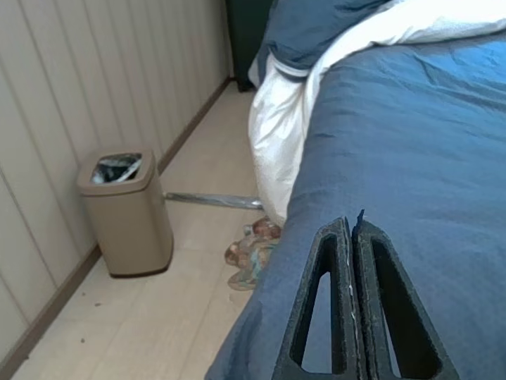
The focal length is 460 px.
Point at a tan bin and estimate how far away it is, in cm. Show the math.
Pixel: (126, 204)
Edges: (91, 221), (164, 203)
Size in pixels = √((164 - 91)² + (221 - 203)²) = 75 px
True size ≈ 17.4 cm
Depth = focal length × true size / size in pixels = 460 × 17.4 / 75 = 106.7 cm
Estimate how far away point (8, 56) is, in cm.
91.0
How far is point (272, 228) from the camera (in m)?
1.310
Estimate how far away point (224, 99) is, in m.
2.018
